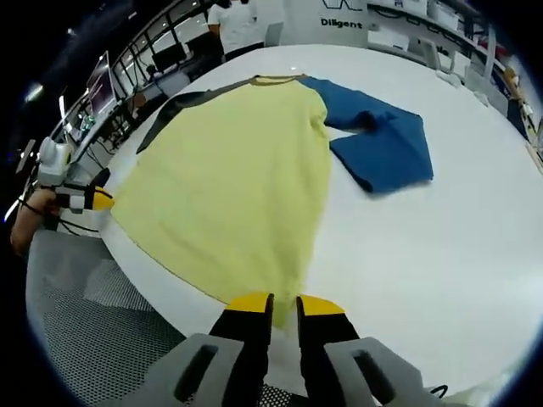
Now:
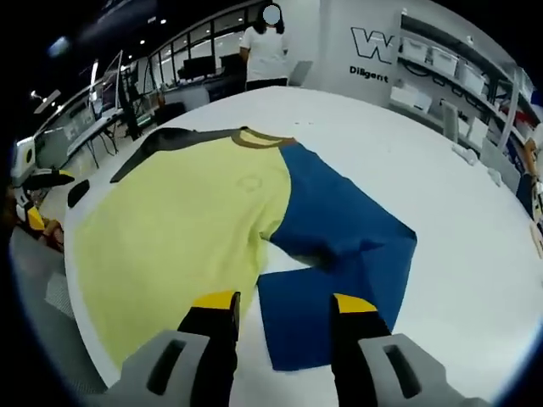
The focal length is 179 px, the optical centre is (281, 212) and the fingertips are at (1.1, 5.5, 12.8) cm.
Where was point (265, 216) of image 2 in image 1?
[313, 112]
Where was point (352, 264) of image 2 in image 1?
[385, 128]
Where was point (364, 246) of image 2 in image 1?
[388, 116]
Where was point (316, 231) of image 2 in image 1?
[353, 114]
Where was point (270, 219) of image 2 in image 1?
[318, 112]
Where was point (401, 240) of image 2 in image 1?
[410, 116]
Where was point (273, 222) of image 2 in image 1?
[322, 113]
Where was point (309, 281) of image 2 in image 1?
[364, 140]
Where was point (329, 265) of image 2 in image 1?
[372, 130]
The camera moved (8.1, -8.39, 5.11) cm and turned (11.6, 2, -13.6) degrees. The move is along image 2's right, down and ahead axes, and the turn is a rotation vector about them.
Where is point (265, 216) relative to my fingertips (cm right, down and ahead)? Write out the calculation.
In image 1: (313, 112)
Lens distortion: too large to triangulate
Depth ~ 19.3 cm
Right of the camera = (x - centre x) * depth / focal length = (265 - 281) * 19.3 / 179 = -1.7 cm
Down from the camera = (y - centre y) * depth / focal length = (216 - 212) * 19.3 / 179 = 0.4 cm
Offset = (right, down, depth) - fingertips = (-1.7, 0.4, 19.3) - (1.1, 5.5, 12.8) = (-2.8, -5.1, 6.5) cm
If I closed now, would that point be between the fingertips? no
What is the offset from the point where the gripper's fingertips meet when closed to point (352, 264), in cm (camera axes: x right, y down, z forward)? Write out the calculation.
In image 1: (385, 128)
Lens distortion: too large to triangulate
Depth ~ 15.1 cm
Right of the camera ~ 6.6 cm
Down from the camera ~ 4.8 cm
Offset = (right, down, depth) - fingertips = (6.6, 4.8, 15.1) - (1.1, 5.5, 12.8) = (5.5, -0.7, 2.3) cm
If I closed now, would that point be between the fingertips? no
